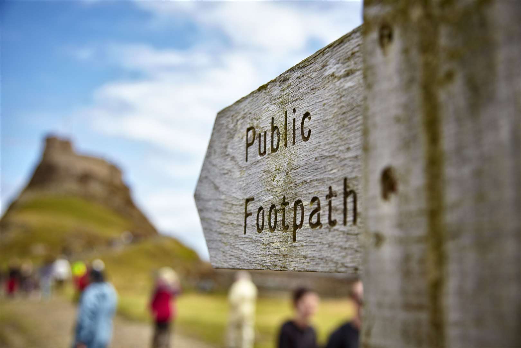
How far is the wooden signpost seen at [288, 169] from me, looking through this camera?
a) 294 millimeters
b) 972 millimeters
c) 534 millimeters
c) 534 millimeters
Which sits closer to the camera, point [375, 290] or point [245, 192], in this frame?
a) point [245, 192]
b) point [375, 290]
b) point [375, 290]
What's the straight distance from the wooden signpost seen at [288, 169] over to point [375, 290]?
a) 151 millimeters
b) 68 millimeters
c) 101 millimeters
a) 151 millimeters
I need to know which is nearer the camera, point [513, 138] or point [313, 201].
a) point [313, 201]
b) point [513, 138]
b) point [513, 138]
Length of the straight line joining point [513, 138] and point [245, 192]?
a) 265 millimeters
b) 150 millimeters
a) 265 millimeters
